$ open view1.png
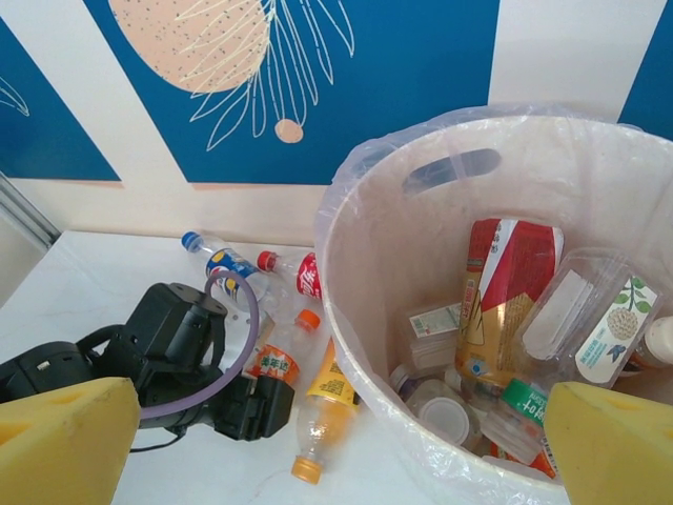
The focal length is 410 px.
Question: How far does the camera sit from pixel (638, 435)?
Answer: 7 centimeters

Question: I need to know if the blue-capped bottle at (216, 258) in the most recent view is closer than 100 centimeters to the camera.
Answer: yes

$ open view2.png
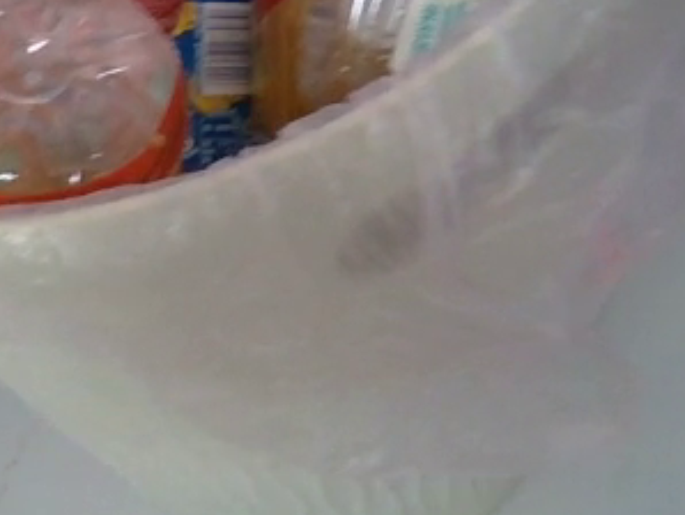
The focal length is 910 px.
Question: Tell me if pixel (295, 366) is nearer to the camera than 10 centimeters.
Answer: no

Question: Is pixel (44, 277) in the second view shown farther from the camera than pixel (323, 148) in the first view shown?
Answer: no

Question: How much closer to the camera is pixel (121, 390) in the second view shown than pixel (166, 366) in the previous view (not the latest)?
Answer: 11 centimeters

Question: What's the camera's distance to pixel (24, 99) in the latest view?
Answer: 18 centimeters

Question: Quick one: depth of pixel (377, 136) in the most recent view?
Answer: 16 centimeters

